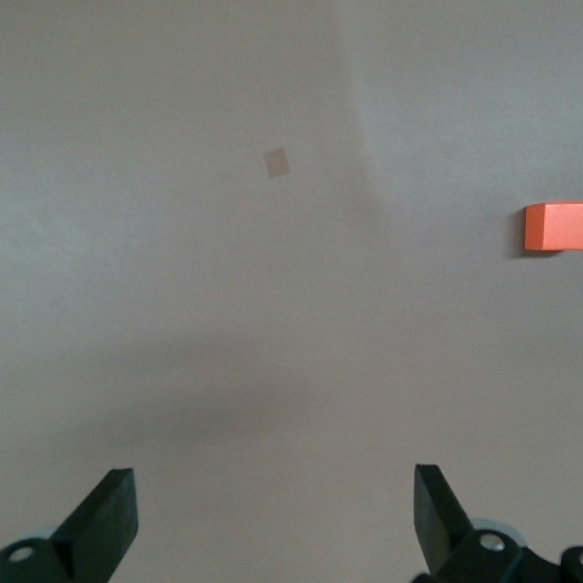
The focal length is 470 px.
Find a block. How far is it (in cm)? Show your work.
Pixel: (555, 225)
Edge pixels: (558, 202), (558, 250)
Apparent span = 250 - 202 = 48 px
Physical span ≈ 5.0 cm
Distance = focal length × physical span / apparent span = 470 × 5.0 / 48 = 49.0 cm
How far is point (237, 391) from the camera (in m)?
0.568
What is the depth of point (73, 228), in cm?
55.4
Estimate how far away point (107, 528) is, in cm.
12.9
